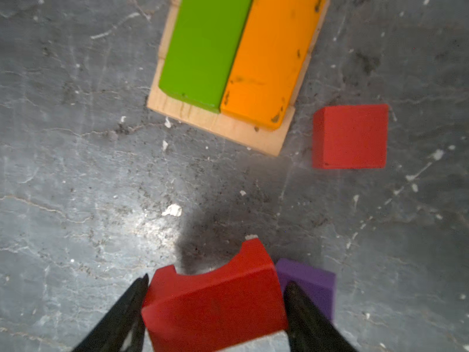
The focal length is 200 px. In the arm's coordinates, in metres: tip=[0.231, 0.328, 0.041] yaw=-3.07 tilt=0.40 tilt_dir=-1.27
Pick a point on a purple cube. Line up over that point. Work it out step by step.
Purple cube: at (316, 281)
Where the gripper would land: (215, 289)
Gap right in the picture ≈ 0.052 m
Gap up in the picture ≈ -0.002 m
Picture right, in the arm's axes = (cos(yaw), sin(yaw)) = (cos(-3.07), sin(-3.07)) = (-0.997, -0.072)
Picture up, in the arm's axes = (-sin(yaw), cos(yaw)) = (0.072, -0.997)
Move = gap right * picture right + gap up * picture up = 0.052 * (-0.997, -0.072) + (-0.002) * (0.072, -0.997) = (-0.052, -0.002) m
Target = tip + move = (0.231, 0.328) + (-0.052, -0.002) = (0.179, 0.326) m
Distance to move = sqrt((-0.052)^2 + (-0.002)^2) = 0.052 m
Already lined up (within 0.02 m)? 0.052 >= 0.02, so no
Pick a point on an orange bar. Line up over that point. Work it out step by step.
Orange bar: at (281, 23)
Where the gripper would land: (215, 289)
Gap right in the picture ≈ 0.029 m
Gap up in the picture ≈ 0.111 m
Picture right, in the arm's axes = (cos(yaw), sin(yaw)) = (cos(-3.07), sin(-3.07)) = (-0.997, -0.072)
Picture up, in the arm's axes = (-sin(yaw), cos(yaw)) = (0.072, -0.997)
Move = gap right * picture right + gap up * picture up = 0.029 * (-0.997, -0.072) + 0.111 * (0.072, -0.997) = (-0.021, -0.113) m
Target = tip + move = (0.231, 0.328) + (-0.021, -0.113) = (0.210, 0.215) m
Distance to move = sqrt((-0.021)^2 + (-0.113)^2) = 0.115 m
Already lined up (within 0.02 m)? 0.115 >= 0.02, so no
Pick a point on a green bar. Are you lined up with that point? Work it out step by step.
Green bar: at (211, 21)
Where the gripper would land: (215, 289)
Gap right in the picture ≈ -0.001 m
Gap up in the picture ≈ 0.114 m
Picture right, in the arm's axes = (cos(yaw), sin(yaw)) = (cos(-3.07), sin(-3.07)) = (-0.997, -0.072)
Picture up, in the arm's axes = (-sin(yaw), cos(yaw)) = (0.072, -0.997)
Move = gap right * picture right + gap up * picture up = -0.001 * (-0.997, -0.072) + 0.114 * (0.072, -0.997) = (0.009, -0.114) m
Target = tip + move = (0.231, 0.328) + (0.009, -0.114) = (0.240, 0.214) m
Distance to move = sqrt(0.009^2 + (-0.114)^2) = 0.114 m
Lined up (within 0.02 m)? 0.114 >= 0.02, so no
